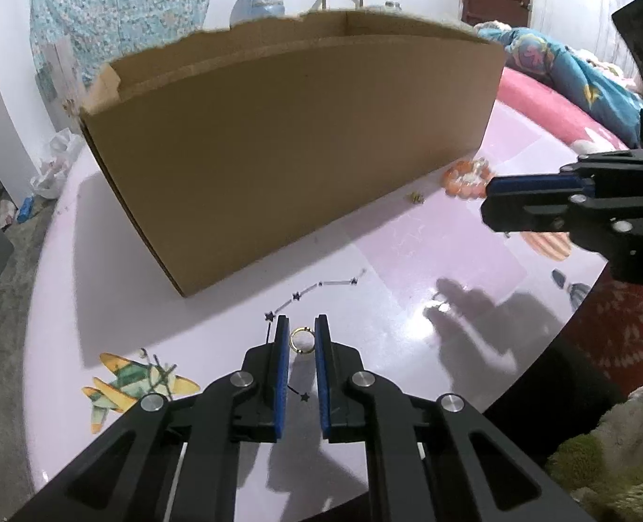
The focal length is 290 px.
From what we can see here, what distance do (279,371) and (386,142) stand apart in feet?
0.447

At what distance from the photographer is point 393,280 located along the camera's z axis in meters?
0.157

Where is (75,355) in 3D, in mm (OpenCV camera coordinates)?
(-145, 58, 120)

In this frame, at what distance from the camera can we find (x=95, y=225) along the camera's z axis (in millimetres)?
185

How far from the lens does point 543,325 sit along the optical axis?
0.136 metres

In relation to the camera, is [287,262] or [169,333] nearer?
[169,333]

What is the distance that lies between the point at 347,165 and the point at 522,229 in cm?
9.7

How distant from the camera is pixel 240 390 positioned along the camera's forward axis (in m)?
0.072

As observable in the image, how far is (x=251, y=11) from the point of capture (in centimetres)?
124.6

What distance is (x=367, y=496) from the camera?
9.2cm

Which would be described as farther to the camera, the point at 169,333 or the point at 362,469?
the point at 169,333

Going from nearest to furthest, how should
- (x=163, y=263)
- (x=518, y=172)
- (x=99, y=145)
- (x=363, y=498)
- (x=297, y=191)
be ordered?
(x=99, y=145), (x=363, y=498), (x=163, y=263), (x=297, y=191), (x=518, y=172)

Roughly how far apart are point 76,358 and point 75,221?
141 millimetres

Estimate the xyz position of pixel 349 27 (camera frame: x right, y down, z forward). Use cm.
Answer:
(4.2, -29.8, 28.3)

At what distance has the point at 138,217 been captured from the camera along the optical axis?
0.099m

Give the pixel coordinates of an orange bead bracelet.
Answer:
(467,180)

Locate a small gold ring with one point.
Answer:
[301, 340]

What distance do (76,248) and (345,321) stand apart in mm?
212

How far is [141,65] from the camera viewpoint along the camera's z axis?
7.44 inches

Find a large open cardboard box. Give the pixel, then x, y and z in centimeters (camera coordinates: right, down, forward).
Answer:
(291,142), at (-1.3, -5.2, 11.9)

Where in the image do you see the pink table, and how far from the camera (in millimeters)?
(394, 255), 167 millimeters
